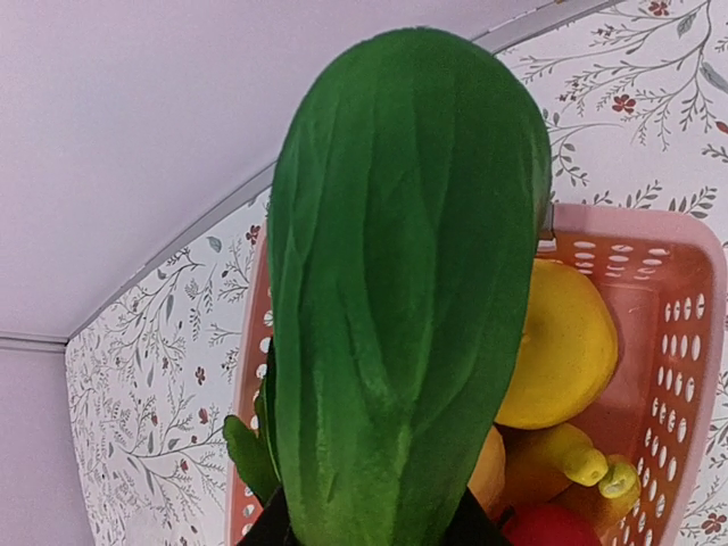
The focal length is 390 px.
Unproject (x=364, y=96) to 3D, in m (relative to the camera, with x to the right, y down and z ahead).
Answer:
(0.000, -0.030, 0.061)

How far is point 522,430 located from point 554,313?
64 millimetres

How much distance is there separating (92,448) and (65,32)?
61.1 cm

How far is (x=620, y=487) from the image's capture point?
96 millimetres

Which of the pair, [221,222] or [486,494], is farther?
[221,222]

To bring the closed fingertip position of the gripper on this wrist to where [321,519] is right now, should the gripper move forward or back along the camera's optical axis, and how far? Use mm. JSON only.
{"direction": "back", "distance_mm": 39}

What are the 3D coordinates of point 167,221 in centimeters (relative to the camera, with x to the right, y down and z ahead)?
(-21.7, -5.5, 38.7)

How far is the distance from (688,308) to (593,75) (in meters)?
0.16

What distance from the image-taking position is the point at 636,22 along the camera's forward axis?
179 millimetres

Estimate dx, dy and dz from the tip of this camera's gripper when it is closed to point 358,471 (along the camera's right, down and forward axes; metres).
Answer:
(-0.002, -0.022, -0.041)

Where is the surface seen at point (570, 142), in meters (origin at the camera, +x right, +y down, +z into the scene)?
(0.122, -0.076, 0.200)

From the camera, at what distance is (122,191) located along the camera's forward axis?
12.62 inches

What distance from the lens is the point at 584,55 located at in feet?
0.65

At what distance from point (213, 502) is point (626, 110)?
0.46 metres

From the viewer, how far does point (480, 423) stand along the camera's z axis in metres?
0.06

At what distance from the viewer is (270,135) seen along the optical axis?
0.32 metres

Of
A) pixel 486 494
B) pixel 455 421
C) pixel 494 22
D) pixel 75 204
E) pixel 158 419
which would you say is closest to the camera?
pixel 455 421

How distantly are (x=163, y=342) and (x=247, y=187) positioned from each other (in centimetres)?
19.7

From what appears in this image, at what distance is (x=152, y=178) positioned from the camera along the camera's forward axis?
0.32 m

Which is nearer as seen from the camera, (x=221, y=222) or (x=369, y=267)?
(x=369, y=267)

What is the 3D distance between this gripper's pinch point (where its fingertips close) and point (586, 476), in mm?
74

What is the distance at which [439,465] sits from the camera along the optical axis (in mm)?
55

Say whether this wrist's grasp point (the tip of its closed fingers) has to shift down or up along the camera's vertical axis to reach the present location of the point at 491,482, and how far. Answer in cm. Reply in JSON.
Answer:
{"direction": "down", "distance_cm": 2.9}

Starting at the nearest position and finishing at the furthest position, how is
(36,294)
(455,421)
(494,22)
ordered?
1. (455,421)
2. (494,22)
3. (36,294)

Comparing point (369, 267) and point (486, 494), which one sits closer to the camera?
point (369, 267)

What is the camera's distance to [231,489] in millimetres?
186

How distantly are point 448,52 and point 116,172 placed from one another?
13.30 inches
